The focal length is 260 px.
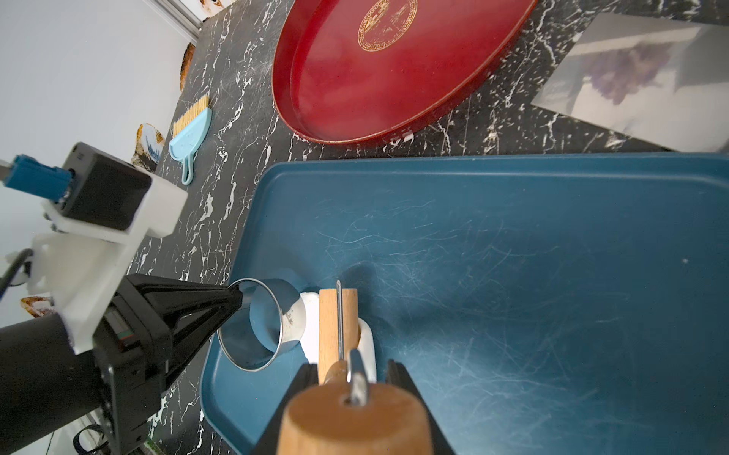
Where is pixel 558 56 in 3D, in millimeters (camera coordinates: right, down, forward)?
(149, -118, 184)

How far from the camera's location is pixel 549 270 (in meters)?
0.155

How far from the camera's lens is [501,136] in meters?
0.192

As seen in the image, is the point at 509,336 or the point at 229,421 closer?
the point at 509,336

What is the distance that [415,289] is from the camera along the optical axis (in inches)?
7.59

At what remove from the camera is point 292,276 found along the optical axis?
259 millimetres

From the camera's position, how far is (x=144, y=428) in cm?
15.3

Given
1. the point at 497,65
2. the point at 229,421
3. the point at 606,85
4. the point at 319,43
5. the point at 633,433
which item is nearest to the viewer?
the point at 633,433

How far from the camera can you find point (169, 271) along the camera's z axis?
1.284ft

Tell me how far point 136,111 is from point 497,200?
724 millimetres

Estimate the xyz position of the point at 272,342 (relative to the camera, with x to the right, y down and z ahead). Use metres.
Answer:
(-0.076, 0.098, 0.240)

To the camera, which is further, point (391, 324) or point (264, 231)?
point (264, 231)

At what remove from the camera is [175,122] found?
1.649ft

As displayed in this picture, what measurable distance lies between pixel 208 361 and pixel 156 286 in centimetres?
13.9

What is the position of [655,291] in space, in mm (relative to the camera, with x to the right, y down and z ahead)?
(156, 29, 131)

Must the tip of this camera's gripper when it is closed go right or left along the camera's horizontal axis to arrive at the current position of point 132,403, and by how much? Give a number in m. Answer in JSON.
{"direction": "left", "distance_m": 0.125}

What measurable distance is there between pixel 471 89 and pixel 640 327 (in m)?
0.177

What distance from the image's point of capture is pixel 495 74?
0.205 metres

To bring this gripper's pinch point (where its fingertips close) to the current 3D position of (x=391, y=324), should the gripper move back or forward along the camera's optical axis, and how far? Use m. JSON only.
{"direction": "forward", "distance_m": 0.101}

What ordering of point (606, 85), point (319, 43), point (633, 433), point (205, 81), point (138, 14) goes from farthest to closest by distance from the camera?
1. point (138, 14)
2. point (205, 81)
3. point (319, 43)
4. point (606, 85)
5. point (633, 433)

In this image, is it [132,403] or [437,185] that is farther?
[437,185]

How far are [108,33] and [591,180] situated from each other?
80.5 centimetres

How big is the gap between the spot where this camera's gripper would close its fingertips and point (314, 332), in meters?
0.131

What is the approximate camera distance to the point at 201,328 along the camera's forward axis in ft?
0.681

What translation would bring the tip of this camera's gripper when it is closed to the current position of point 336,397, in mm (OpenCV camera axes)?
(-5, -7, -23)

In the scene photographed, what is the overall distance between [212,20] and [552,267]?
2.385ft

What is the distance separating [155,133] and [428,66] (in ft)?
2.075
